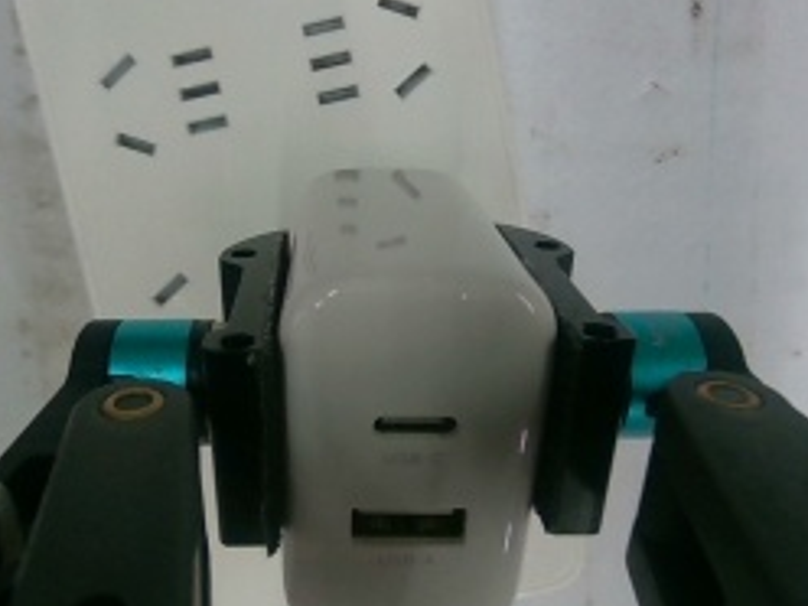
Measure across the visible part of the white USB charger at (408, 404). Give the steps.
Physical size ≈ 3.2 cm
Edges: (288, 404), (542, 404)
Apparent size = 542 - 288 = 254 px
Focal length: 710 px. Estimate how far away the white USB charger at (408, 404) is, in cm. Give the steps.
Depth = focal length · physical size / apparent size = 710 · 3.2 / 254 = 8.9 cm
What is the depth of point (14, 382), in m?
0.17
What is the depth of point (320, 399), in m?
0.09
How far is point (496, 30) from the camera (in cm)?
15.6
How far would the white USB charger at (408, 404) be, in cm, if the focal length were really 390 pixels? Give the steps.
Depth = focal length · physical size / apparent size = 390 · 3.2 / 254 = 4.9 cm
